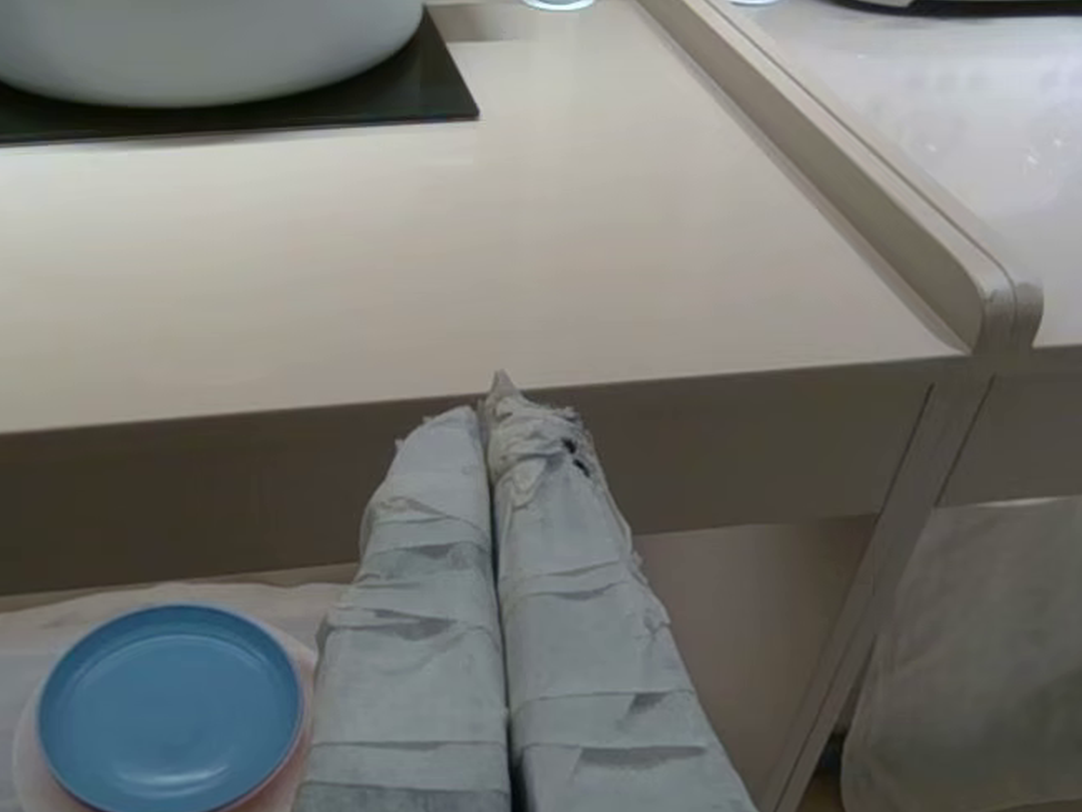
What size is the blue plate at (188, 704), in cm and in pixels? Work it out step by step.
Real size ~ 19.1 cm
Edge pixels: (54, 771), (285, 656)
Apparent size = sqrt((285 - 54)**2 + (771 - 656)**2) = 258 px
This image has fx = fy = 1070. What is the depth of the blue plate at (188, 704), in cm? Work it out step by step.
Depth = focal length * real size / apparent size = 1070 * 19.1 / 258 = 79.2 cm
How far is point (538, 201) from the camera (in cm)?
56.8
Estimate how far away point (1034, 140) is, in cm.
64.1
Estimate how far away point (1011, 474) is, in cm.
52.9
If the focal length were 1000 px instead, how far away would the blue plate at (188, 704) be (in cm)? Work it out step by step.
Depth = focal length * real size / apparent size = 1000 * 19.1 / 258 = 74.0 cm
